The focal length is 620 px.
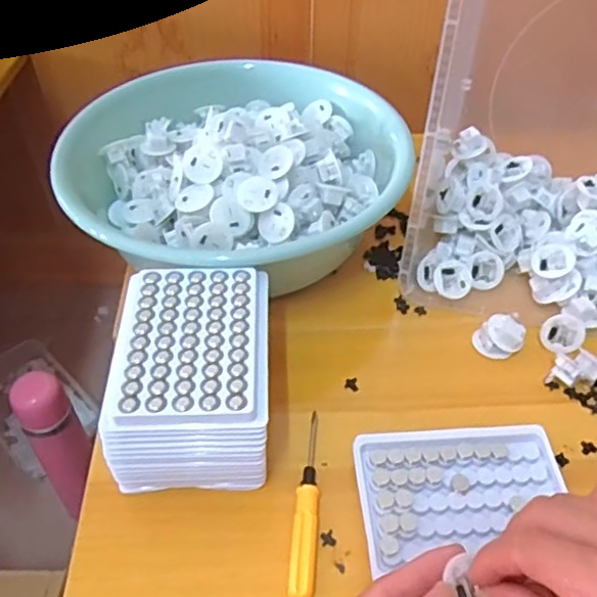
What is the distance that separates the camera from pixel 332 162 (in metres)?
0.512

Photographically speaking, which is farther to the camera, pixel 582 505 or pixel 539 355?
pixel 539 355

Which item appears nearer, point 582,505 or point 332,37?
point 582,505

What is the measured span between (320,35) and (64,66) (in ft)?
1.117

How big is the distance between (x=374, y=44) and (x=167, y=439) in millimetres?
645

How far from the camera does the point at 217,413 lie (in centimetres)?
35.6

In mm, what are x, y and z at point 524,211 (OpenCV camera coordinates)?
(195, -75, 537)

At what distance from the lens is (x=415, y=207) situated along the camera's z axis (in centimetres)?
47.9

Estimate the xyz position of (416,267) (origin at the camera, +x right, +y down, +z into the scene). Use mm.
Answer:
(99, -26, 523)

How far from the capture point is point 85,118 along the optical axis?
0.524 m

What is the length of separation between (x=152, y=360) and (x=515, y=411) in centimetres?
26.7

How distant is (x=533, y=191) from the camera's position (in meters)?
0.549

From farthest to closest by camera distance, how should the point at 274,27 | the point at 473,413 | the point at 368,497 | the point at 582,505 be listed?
the point at 274,27 → the point at 473,413 → the point at 368,497 → the point at 582,505

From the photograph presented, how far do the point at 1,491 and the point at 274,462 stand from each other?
64.7 centimetres

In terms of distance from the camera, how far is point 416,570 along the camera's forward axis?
32.8 cm

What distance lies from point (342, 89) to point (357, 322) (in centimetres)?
22.1

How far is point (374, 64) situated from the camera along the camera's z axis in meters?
0.844

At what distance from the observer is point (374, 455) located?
0.409 meters

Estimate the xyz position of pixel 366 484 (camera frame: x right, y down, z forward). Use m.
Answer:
(0.044, 0.119, 0.401)

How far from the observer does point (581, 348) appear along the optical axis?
1.563 feet

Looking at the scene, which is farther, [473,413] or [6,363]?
[6,363]

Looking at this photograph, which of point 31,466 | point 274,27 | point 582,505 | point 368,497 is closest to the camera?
point 582,505

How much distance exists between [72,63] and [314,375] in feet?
1.954
